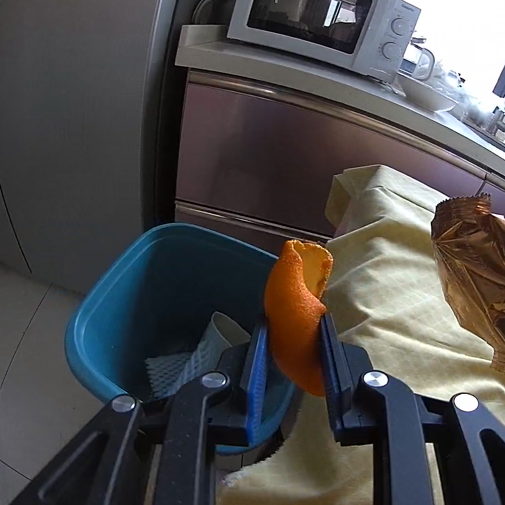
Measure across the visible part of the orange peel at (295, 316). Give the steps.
Real span ≈ 2.2 cm
Endpoints: (265, 315), (320, 318)
Span in the image = √((320 − 265)² + (318 − 315)²) = 55 px
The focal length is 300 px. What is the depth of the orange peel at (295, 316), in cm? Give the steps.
Distance from the camera = focal length × real span / span in the image = 300 × 2.2 / 55 = 12.0 cm
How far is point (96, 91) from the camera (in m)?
0.418
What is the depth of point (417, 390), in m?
0.177
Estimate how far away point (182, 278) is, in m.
0.332
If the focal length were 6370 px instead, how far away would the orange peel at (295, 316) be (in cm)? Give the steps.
Distance from the camera = focal length × real span / span in the image = 6370 × 2.2 / 55 = 254.8 cm
